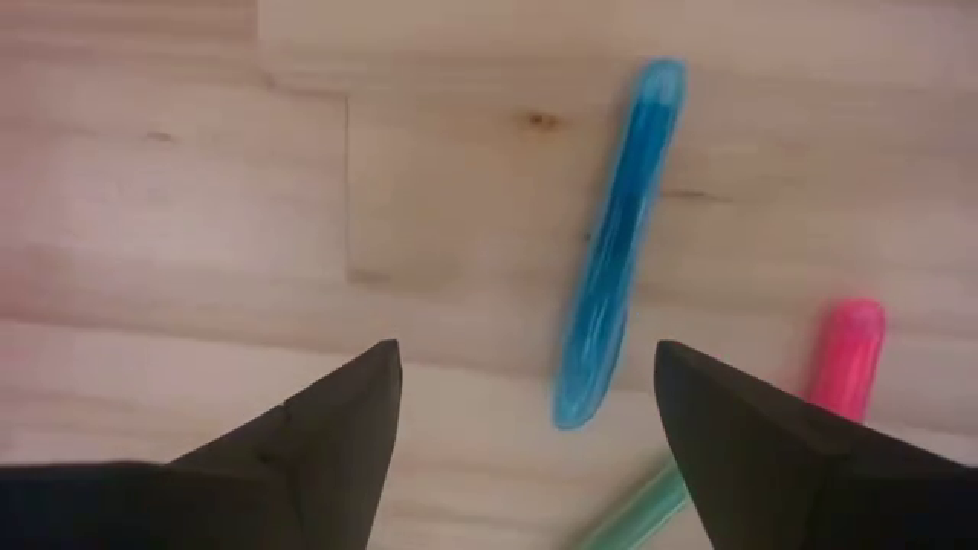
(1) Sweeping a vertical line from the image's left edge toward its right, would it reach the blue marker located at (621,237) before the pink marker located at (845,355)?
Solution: yes
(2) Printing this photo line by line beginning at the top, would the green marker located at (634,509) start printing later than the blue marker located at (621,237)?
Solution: yes
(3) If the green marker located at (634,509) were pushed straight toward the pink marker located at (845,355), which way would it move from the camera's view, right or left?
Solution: right
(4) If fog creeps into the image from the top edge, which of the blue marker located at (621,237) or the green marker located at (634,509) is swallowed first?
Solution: the blue marker
